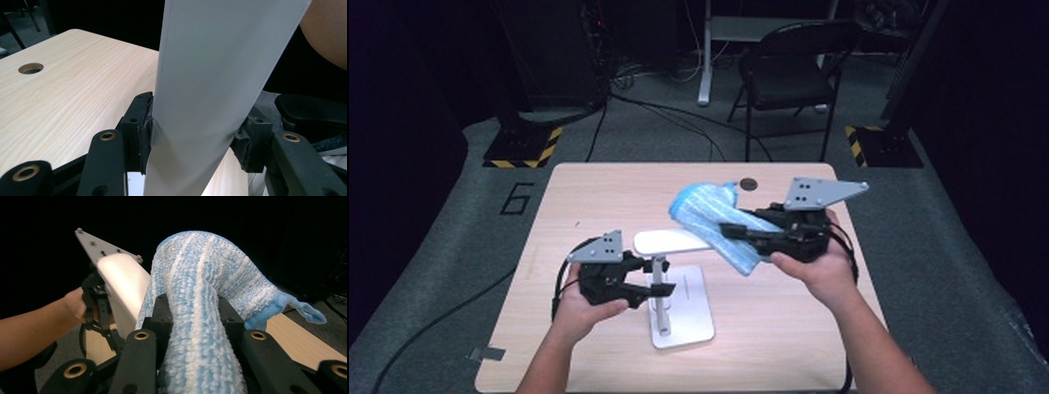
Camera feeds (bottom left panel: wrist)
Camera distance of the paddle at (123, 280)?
16.5 cm
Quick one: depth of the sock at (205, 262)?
10.1 cm
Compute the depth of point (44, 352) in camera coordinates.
42.9 cm
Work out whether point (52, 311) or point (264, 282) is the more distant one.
point (52, 311)
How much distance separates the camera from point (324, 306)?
164.7 cm
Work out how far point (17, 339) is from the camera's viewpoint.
33.9 cm
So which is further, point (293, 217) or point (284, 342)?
point (293, 217)
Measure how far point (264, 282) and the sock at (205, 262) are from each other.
6.3 cm
